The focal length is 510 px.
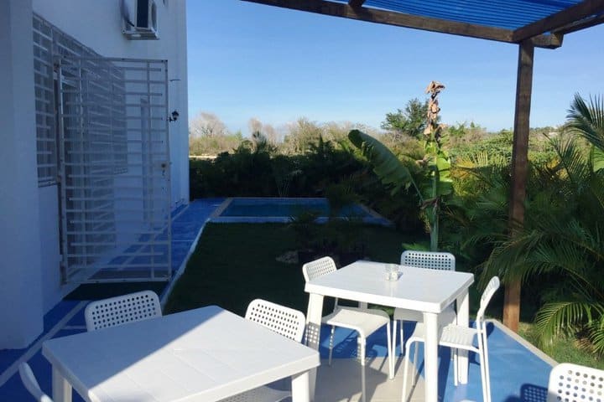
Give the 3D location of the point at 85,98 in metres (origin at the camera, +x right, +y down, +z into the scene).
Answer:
(-3.21, -1.53, 7.57)

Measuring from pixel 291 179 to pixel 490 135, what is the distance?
1137 centimetres

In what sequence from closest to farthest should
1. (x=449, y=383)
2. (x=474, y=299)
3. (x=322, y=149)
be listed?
(x=449, y=383) → (x=474, y=299) → (x=322, y=149)

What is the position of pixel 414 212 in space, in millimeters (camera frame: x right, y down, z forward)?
(2797, 281, 12633)

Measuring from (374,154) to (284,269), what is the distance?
10.2 feet

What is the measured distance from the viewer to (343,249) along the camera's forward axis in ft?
29.4

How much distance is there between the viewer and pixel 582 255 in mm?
5184

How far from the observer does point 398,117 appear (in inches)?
1292

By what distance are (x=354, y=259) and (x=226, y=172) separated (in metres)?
11.9

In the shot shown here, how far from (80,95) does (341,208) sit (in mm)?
4504

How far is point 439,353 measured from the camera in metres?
5.15

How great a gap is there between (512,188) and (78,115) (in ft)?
18.4

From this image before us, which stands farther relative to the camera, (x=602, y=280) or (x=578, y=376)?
(x=602, y=280)

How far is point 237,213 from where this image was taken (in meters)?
16.7

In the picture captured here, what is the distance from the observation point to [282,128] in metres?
36.0

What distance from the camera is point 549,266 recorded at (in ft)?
16.9

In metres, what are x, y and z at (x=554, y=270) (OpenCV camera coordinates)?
(2.93, 0.80, 5.91)

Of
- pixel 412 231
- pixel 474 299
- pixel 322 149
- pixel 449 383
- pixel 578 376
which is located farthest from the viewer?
pixel 322 149

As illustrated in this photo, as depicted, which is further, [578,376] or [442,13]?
[442,13]

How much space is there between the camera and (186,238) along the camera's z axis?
1109cm

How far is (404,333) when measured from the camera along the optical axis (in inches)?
220

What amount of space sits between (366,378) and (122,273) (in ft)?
16.4

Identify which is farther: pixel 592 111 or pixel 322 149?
pixel 322 149
